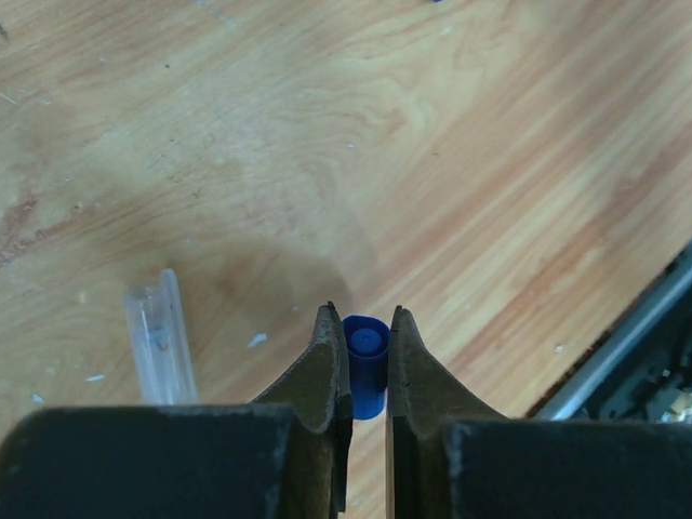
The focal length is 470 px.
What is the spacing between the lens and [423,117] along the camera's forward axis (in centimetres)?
16.1

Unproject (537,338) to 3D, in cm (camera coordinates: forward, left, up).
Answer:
(22.6, -9.6, -4.0)

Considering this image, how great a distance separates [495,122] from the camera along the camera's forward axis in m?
0.177

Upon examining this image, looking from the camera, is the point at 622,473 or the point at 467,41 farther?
the point at 467,41

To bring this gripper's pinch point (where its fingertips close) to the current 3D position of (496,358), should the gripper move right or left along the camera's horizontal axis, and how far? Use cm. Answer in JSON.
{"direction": "right", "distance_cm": 6.2}

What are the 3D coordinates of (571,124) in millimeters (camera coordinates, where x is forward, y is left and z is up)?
(196, -98, 59)

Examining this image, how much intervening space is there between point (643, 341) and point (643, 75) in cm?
16.2

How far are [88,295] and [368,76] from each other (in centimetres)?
10.3

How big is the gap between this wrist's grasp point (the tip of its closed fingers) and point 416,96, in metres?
0.076

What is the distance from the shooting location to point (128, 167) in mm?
124

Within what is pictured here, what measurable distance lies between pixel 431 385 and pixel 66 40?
11.2cm

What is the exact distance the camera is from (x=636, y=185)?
0.231 meters

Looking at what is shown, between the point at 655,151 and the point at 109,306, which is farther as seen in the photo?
the point at 655,151

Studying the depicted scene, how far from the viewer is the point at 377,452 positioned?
196 mm

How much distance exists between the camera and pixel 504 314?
209 millimetres

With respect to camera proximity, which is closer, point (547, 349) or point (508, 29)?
point (508, 29)

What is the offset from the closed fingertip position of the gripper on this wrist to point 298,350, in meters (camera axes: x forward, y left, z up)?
(0.015, 0.025, -0.013)

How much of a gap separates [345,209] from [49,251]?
8.4 centimetres

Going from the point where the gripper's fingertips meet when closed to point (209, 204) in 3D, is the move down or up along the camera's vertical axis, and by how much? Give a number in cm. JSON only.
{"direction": "up", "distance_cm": 3.4}

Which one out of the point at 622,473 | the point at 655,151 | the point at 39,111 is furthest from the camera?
the point at 655,151

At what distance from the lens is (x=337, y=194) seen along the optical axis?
0.505ft

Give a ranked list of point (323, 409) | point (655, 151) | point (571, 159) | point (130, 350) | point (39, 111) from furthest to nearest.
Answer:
point (655, 151), point (571, 159), point (130, 350), point (39, 111), point (323, 409)

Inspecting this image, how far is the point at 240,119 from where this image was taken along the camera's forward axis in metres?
0.134

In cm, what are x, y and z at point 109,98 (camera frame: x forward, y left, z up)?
(11.8, 5.8, 3.9)

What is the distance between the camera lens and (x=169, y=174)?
0.129 m

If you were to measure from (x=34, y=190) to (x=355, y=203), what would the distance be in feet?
0.290

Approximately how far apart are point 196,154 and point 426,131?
7.8cm
